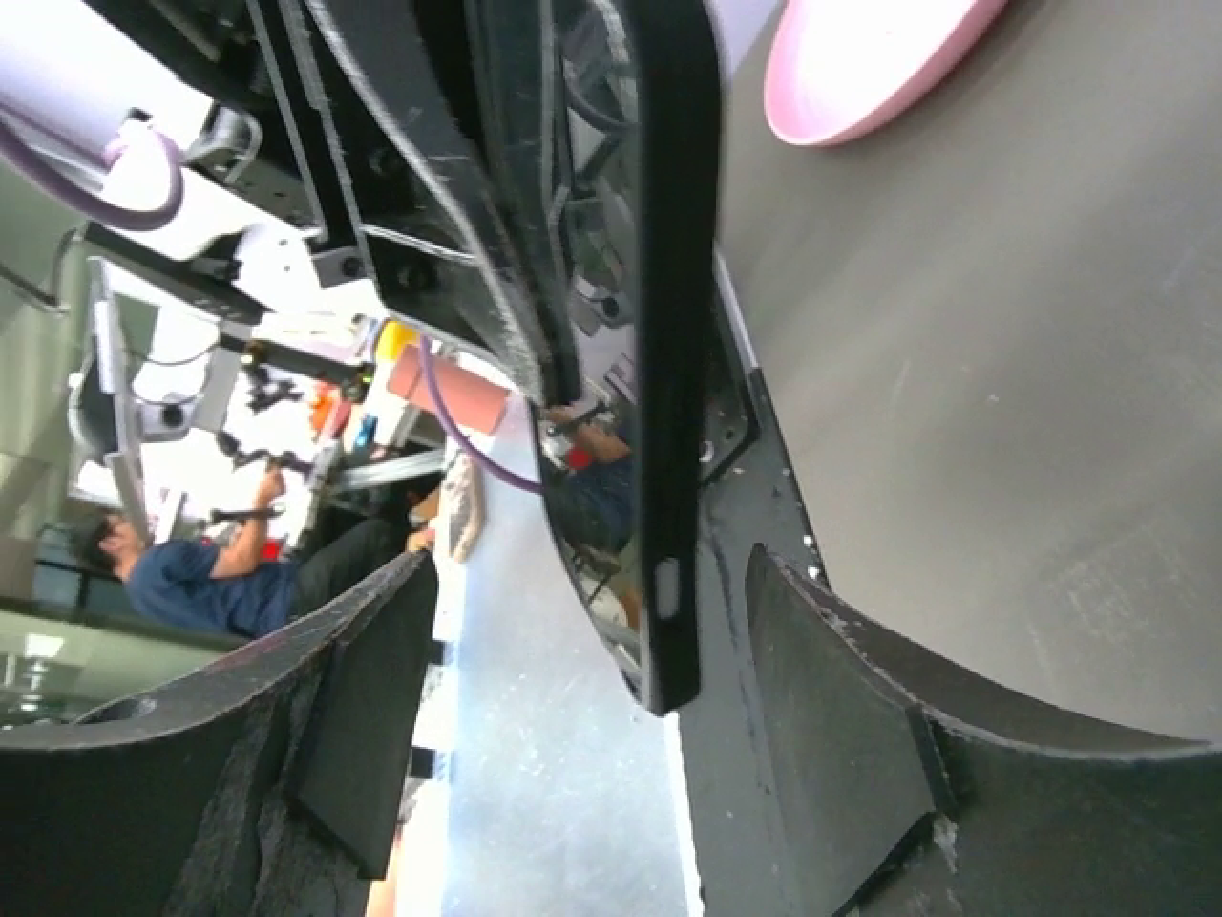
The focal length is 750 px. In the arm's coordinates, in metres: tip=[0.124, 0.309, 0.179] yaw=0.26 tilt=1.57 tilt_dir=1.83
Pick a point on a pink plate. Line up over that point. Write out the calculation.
Pink plate: at (850, 62)
Going straight down, the gripper lands at: (611, 572)
Gap right in the image ≈ 0.031 m
Gap up in the image ≈ 0.379 m
Image right, in the arm's axes = (cos(yaw), sin(yaw)) = (cos(0.26), sin(0.26)) = (0.966, 0.257)
Image up, in the arm's axes = (-sin(yaw), cos(yaw)) = (-0.257, 0.966)
Move = gap right × image right + gap up × image up = 0.031 × (0.966, 0.257) + 0.379 × (-0.257, 0.966) = (-0.067, 0.374) m
New position = tip + move = (0.124, 0.309) + (-0.067, 0.374) = (0.057, 0.683) m
Length of the move = √((-0.067)² + 0.374²) = 0.380 m
Lined up before the move (within 0.02 m)? 0.380 ≥ 0.02, so no
